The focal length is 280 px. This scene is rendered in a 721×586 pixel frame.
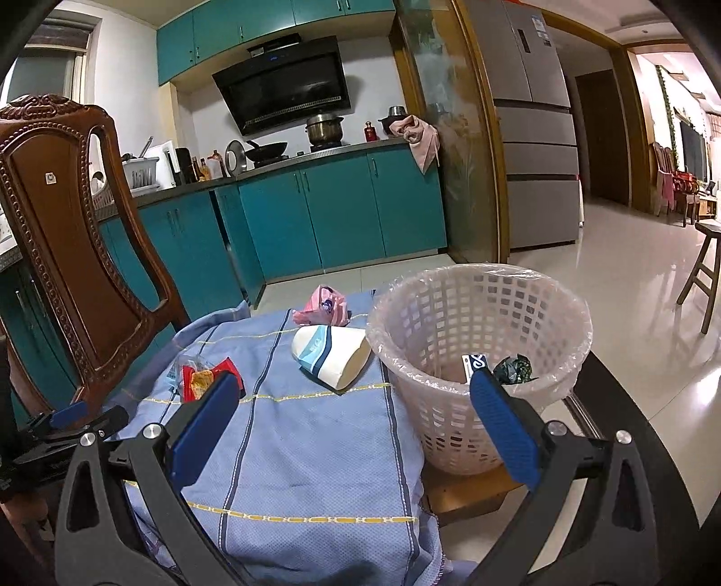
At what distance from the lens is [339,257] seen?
1.785m

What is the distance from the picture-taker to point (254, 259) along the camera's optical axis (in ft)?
5.637

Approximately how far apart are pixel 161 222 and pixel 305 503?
1.078m

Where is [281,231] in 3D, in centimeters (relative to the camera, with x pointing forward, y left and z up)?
(169.8, 48.0, 39.3)

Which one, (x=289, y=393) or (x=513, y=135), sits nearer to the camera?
(x=289, y=393)

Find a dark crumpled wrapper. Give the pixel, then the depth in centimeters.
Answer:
(513, 367), 34.2 centimeters

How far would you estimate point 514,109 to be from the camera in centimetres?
118.5

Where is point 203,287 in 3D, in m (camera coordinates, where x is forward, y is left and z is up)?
(1.124, 0.692, 0.022)

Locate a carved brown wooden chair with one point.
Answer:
(67, 234)

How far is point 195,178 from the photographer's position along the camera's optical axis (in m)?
1.314

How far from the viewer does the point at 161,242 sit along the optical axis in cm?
85.1

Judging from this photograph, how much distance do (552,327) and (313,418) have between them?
1.074 feet

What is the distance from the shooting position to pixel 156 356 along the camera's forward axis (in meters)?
0.411

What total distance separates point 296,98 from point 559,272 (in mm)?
2084

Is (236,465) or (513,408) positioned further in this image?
(236,465)

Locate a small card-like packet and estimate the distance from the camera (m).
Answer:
(473,360), 0.411 m

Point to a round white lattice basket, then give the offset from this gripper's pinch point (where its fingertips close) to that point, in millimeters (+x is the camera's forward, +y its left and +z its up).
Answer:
[455, 315], offset (314, -163, -2)

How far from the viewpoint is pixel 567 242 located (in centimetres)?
156.5

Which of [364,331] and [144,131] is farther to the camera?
[144,131]

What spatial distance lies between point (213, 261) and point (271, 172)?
2.221 feet

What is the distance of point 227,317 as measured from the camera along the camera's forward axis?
0.552m
